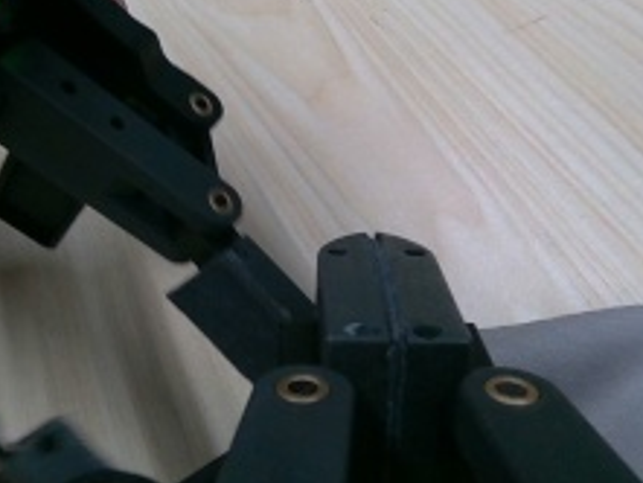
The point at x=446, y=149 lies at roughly 20.4 centimetres from the camera.
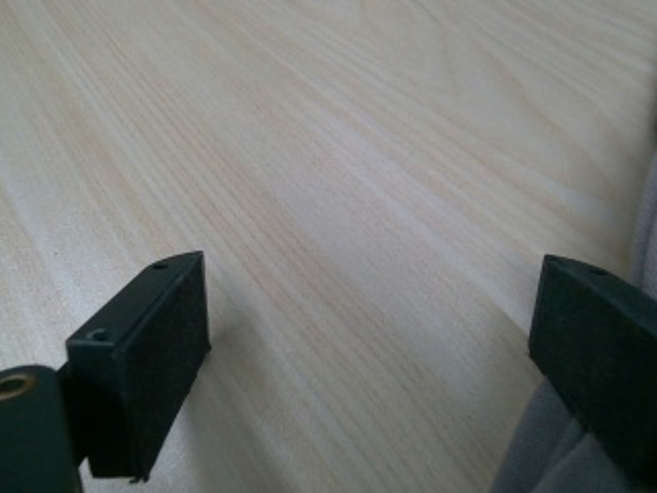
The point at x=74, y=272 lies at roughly 11.1 centimetres from the camera.
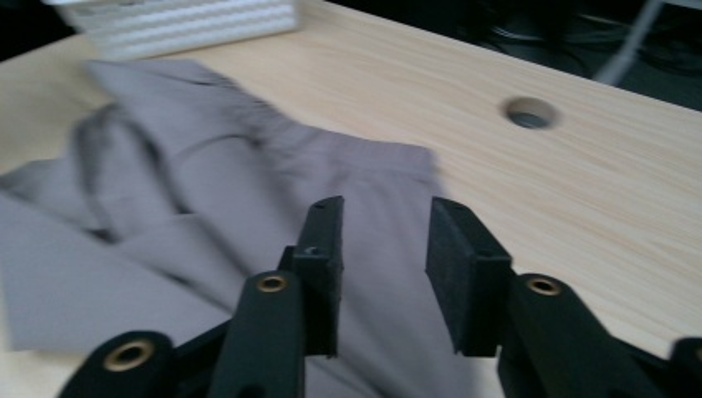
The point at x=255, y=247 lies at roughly 21.5 centimetres from the camera.
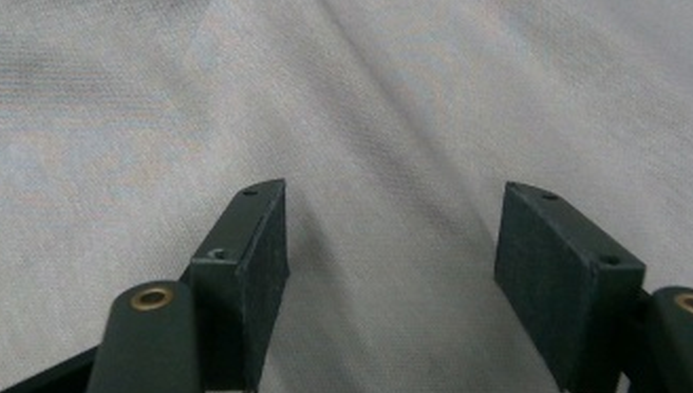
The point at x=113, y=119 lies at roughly 15.2 centimetres from the camera.
